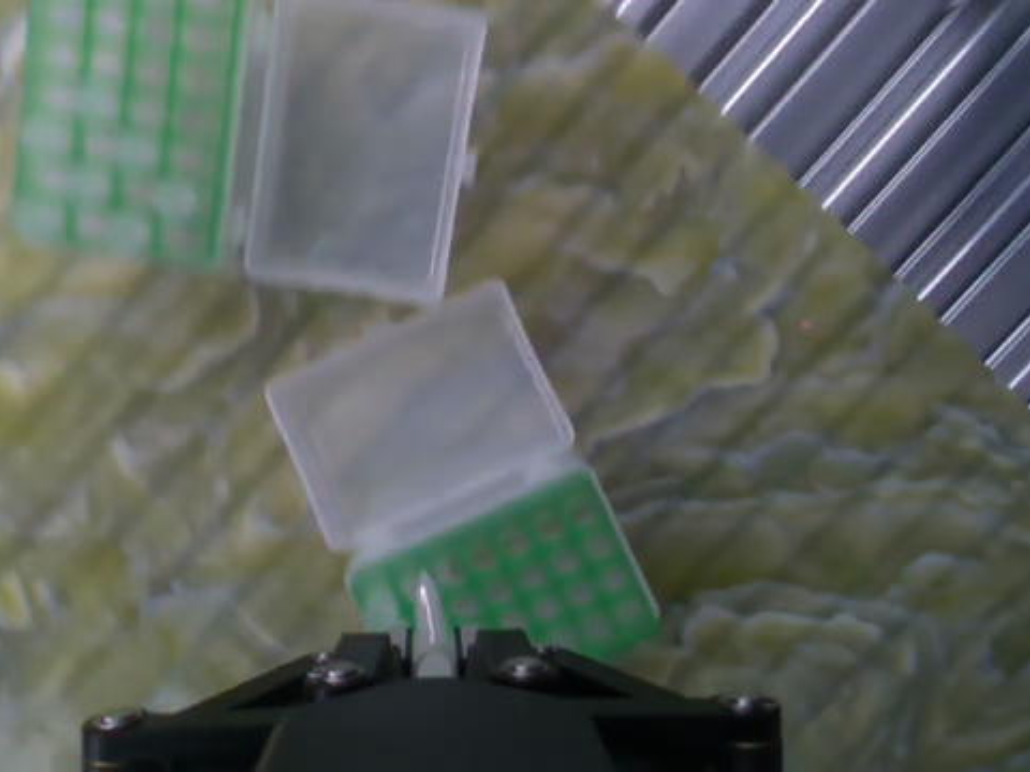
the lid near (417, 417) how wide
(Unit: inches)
5.9
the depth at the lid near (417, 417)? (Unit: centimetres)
56.7
